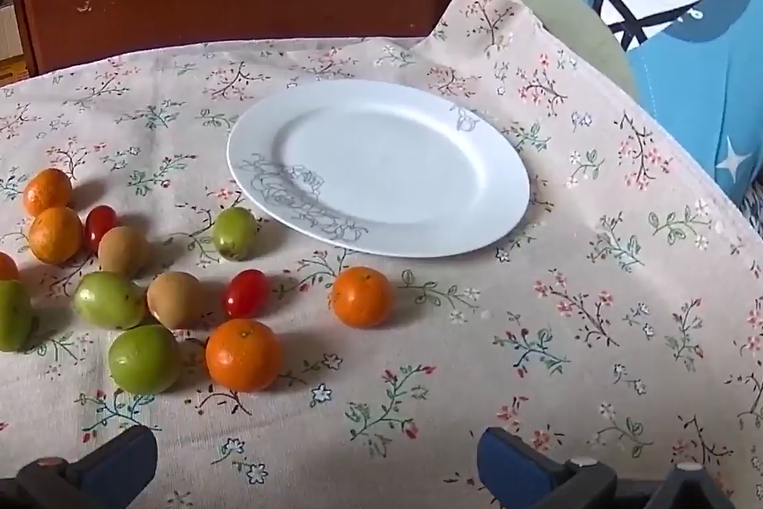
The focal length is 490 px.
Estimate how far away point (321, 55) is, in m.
0.436
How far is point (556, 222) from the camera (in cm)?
30.7
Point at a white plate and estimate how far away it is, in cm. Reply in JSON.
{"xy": [362, 164], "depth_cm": 32.5}
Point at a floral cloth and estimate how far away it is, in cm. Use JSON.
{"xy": [634, 328], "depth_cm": 25.5}
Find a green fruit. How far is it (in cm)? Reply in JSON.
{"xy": [145, 355], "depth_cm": 20.0}
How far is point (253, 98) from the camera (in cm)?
38.0
